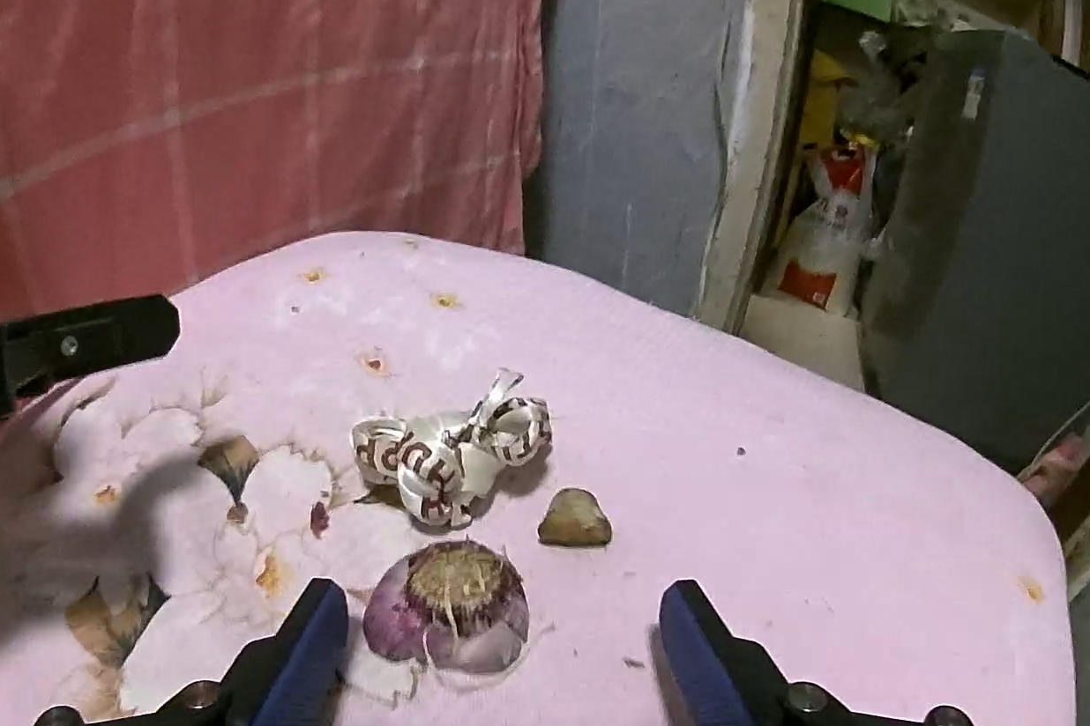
If the two vertical halves of the frame changed places, would the part of the pink floral cloth at column 810, row 526 be found to the left of the centre line?

yes

Would taping a card over the right half of the image leave the pink floral cloth at column 810, row 526 mostly uncovered?

no

